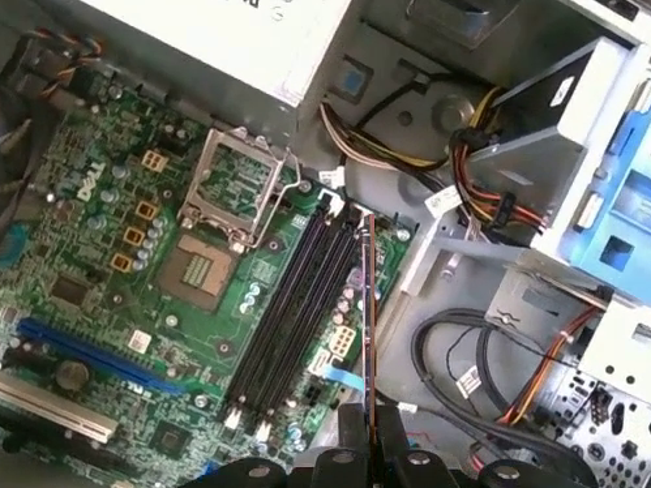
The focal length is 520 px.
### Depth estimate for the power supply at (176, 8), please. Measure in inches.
Roughly 7.4 in.

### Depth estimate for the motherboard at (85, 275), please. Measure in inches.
Roughly 13.0 in.

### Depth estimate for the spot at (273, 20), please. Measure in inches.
Roughly 7.5 in.

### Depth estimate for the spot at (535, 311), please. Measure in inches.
Roughly 12.0 in.

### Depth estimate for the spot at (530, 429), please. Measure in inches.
Roughly 13.1 in.

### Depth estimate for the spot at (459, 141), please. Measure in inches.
Roughly 11.5 in.

